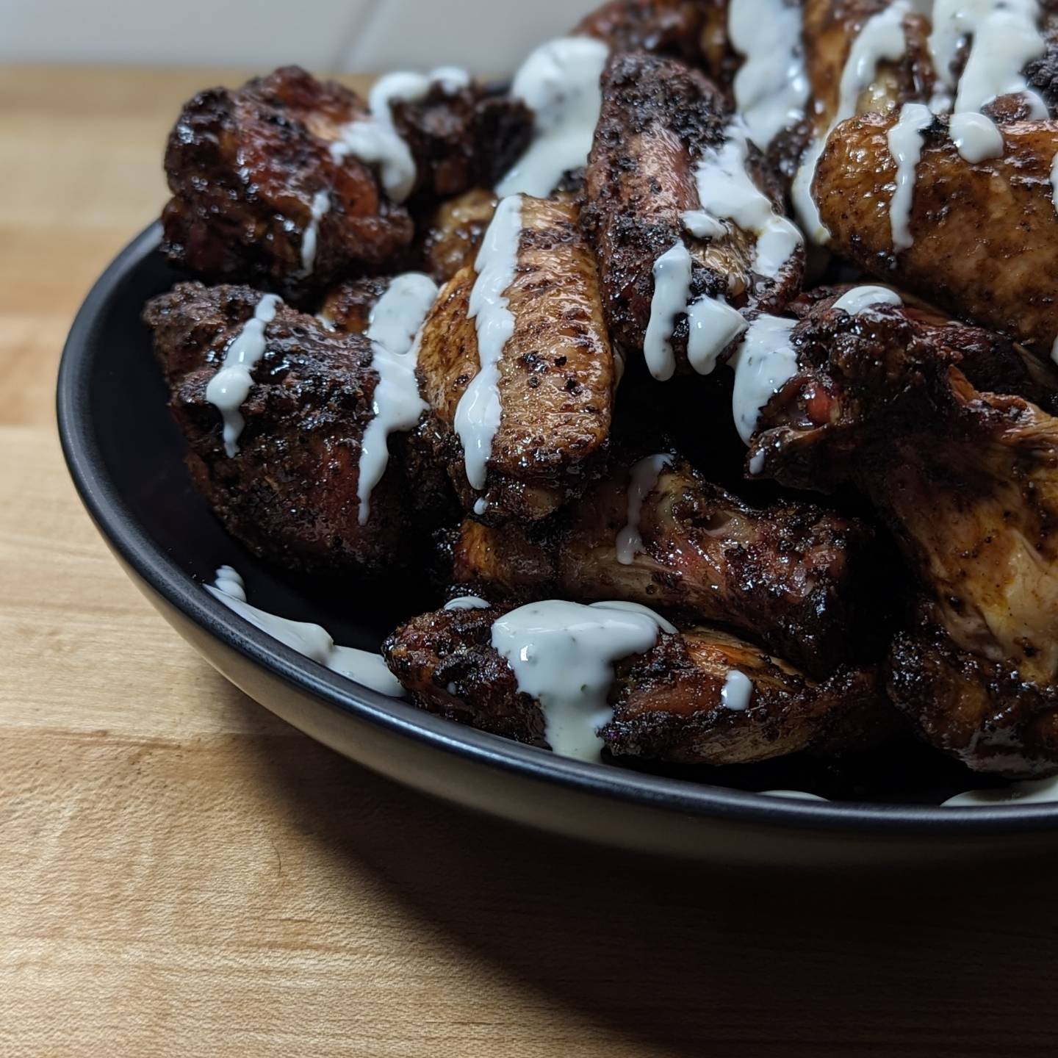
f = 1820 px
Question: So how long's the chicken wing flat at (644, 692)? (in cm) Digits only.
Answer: 8.5

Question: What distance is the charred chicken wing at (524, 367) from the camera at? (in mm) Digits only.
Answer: 327

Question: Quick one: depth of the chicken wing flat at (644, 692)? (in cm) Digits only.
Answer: 31.5

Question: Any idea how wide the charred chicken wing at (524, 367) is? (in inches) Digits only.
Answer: 1.4

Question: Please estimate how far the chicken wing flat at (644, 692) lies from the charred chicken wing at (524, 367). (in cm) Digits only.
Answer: 6.2

